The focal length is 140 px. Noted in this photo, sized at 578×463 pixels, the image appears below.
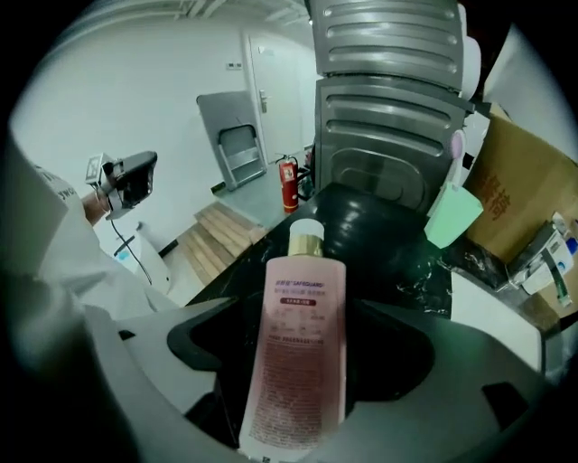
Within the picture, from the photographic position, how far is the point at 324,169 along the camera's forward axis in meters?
0.571

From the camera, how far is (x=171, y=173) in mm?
997

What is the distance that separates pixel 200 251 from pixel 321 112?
51.60 inches

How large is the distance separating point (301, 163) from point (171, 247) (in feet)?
7.090

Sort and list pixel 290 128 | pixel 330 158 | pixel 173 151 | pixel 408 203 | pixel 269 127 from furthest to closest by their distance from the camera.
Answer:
pixel 290 128 > pixel 269 127 > pixel 173 151 > pixel 330 158 > pixel 408 203

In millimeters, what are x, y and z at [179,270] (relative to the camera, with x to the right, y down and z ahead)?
(-997, 340, 991)

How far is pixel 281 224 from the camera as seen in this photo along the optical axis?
0.758 feet

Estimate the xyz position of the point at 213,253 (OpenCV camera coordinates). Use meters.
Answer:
(-0.662, 0.179, 1.065)

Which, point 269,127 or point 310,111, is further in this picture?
point 310,111

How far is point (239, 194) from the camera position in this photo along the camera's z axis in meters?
1.508

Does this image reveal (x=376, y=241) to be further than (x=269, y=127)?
No

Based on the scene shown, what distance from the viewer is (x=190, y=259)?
3.408 feet

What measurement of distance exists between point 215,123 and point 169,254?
1434mm

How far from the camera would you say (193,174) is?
118.3cm

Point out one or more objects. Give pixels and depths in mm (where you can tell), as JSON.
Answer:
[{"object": "pink bottle", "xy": [296, 344]}, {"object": "black marbled counter", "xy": [389, 243], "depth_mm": 184}]

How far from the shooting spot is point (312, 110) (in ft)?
7.452

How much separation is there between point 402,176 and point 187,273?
150.5 cm

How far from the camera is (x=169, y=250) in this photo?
45.43 inches
